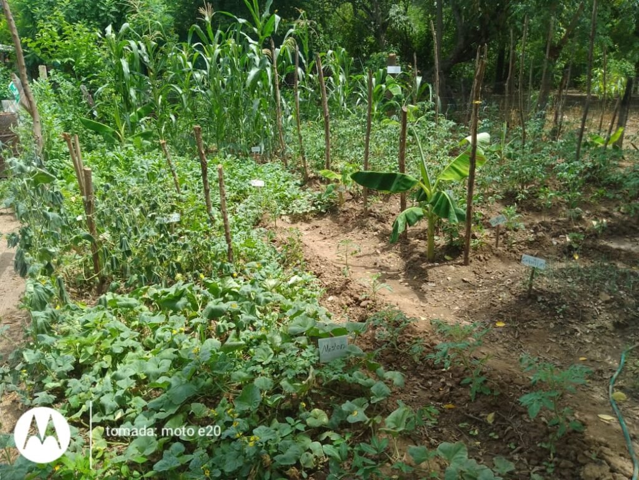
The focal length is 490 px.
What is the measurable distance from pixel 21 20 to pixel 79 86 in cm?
888

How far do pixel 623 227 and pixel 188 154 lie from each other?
5804 mm

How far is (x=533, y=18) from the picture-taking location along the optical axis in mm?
9164

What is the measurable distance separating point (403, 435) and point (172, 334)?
161cm

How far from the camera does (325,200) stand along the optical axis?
6191mm

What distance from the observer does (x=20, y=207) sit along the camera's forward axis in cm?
347

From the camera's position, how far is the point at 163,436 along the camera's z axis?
259 cm

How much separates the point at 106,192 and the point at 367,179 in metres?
2.41

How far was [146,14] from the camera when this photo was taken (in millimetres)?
8555

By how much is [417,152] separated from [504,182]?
55.4 inches

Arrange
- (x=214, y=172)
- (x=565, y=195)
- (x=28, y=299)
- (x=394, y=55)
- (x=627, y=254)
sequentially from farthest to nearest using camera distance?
(x=394, y=55) → (x=214, y=172) → (x=565, y=195) → (x=627, y=254) → (x=28, y=299)

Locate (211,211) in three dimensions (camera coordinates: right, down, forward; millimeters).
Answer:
(-1006, -264, 4559)

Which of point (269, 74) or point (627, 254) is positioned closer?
point (627, 254)

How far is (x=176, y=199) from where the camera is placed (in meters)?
4.92

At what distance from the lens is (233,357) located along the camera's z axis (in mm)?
2998

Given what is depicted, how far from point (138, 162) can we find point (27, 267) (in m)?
2.57

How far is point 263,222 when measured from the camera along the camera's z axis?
5.64 m

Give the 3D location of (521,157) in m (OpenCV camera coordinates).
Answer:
(2.51, -1.02, 6.10)

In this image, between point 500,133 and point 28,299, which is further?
point 500,133

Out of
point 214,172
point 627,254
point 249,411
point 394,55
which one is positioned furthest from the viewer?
point 394,55

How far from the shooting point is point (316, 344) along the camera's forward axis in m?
3.22

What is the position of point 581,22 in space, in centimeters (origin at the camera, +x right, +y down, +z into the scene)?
(444, -369, 832)

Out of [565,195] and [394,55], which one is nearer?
[565,195]
